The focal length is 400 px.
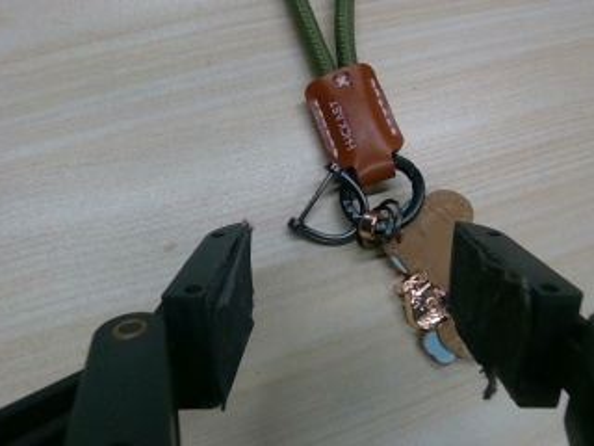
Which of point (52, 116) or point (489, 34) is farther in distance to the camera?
point (489, 34)

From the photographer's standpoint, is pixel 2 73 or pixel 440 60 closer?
pixel 2 73

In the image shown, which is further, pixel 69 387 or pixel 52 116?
pixel 52 116

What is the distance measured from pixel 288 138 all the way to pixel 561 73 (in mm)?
118

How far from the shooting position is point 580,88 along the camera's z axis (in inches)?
6.25

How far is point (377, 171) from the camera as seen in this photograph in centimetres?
13.3

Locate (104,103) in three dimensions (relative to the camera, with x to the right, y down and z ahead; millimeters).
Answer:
(-63, -39, 135)

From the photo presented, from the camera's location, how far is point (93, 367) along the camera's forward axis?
0.193 ft

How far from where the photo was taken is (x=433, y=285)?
13.2 centimetres

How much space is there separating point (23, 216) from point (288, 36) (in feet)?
0.347

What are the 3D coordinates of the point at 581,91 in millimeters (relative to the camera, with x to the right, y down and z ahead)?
(118, -54, 159)

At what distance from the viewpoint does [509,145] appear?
0.490 ft

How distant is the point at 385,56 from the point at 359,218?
6.5 cm

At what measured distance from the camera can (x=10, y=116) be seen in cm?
13.0

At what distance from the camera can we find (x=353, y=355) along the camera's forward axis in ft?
0.421

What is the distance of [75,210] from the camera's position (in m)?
0.127

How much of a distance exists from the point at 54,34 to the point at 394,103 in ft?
0.387
